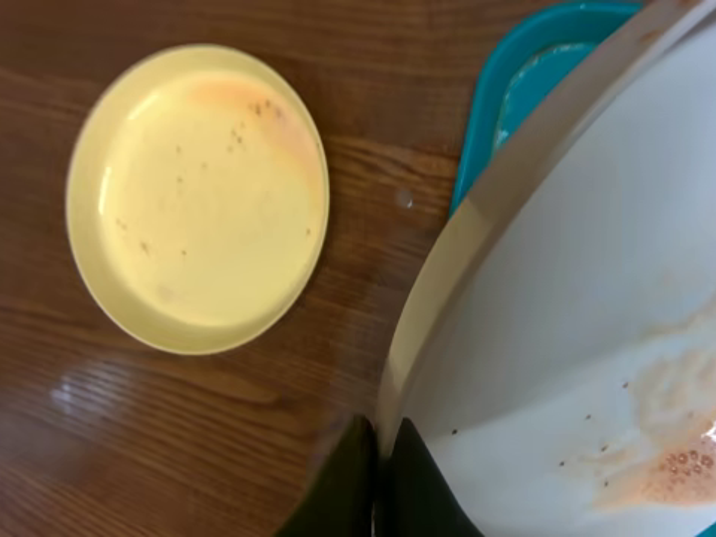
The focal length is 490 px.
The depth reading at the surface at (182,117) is 31.8 cm.
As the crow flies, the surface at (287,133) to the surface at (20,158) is 21.8 cm.
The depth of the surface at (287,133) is 29.4 cm.
